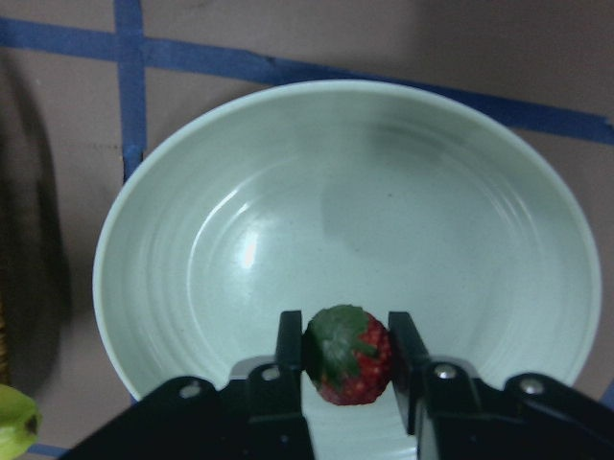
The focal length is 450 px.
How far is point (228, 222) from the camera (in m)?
0.18
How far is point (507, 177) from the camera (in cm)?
15.7
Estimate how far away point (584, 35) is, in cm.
15.2
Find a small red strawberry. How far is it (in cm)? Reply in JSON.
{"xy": [346, 342], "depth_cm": 13.5}
